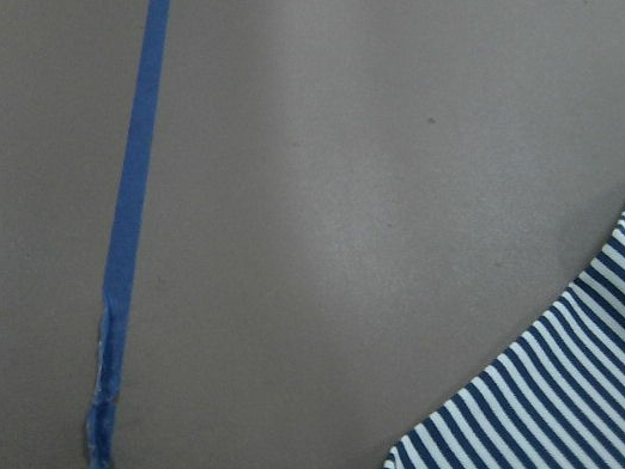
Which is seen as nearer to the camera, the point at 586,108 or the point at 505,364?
the point at 505,364

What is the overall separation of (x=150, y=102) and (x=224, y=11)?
0.065 metres

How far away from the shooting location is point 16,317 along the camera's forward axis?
0.187 meters

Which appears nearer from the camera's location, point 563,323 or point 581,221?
point 563,323

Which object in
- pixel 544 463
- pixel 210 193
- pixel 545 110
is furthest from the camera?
pixel 545 110

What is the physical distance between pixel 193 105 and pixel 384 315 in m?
0.120

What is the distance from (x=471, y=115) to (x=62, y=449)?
201mm

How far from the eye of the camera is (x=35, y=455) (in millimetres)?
166

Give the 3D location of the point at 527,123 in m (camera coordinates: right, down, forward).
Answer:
(0.095, -0.049, 0.244)

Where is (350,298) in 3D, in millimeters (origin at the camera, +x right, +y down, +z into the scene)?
(13, 23, 197)

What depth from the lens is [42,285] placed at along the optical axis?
193 millimetres

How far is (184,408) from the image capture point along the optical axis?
17.5 centimetres

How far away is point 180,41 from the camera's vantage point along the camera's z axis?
10.08 inches

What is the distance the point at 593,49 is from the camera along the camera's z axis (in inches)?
10.67

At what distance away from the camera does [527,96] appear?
0.253 metres

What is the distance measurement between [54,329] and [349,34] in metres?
0.181

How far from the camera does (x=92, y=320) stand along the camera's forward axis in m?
0.188

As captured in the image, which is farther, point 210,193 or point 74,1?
point 74,1

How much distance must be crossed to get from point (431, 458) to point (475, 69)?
175mm

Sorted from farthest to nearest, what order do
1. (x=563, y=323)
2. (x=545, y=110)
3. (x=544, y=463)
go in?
(x=545, y=110) > (x=563, y=323) > (x=544, y=463)

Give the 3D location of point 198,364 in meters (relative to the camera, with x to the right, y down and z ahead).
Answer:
(-0.037, 0.043, 0.183)

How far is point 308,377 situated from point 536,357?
80mm

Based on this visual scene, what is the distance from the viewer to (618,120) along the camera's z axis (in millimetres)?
249
